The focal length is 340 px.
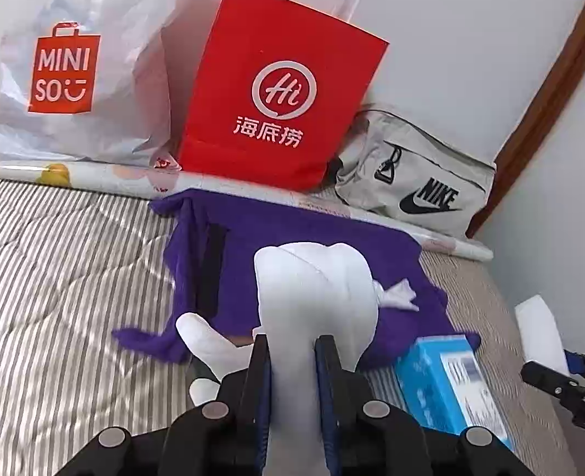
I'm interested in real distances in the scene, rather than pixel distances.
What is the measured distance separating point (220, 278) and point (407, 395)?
0.794 ft

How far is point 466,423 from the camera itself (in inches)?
10.14

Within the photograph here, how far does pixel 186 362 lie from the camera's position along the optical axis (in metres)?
0.27

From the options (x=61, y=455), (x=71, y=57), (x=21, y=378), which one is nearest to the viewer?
(x=61, y=455)

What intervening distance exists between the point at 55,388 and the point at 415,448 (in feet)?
0.90

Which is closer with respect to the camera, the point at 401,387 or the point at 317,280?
the point at 317,280

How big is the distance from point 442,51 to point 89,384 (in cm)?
72.1

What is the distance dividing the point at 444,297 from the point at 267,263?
387 mm

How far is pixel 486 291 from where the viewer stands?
1.928 feet

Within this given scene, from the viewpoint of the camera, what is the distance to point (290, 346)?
0.10 meters

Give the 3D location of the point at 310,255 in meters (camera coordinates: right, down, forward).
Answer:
(0.007, 0.007, 0.137)

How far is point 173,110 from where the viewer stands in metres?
0.44

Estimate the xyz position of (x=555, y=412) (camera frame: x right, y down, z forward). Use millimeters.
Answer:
(483, 306, 411)

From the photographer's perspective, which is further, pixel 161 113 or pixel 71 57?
pixel 161 113

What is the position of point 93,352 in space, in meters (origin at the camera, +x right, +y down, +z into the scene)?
(-0.173, 0.096, 0.243)

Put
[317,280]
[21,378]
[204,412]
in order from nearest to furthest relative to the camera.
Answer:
1. [204,412]
2. [317,280]
3. [21,378]

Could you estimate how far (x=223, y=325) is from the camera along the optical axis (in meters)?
0.31

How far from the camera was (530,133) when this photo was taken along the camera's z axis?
0.65 metres

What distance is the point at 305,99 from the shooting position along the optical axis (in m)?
0.43

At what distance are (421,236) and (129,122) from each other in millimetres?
480

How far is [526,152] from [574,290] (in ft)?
1.16

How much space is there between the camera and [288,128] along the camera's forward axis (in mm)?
459
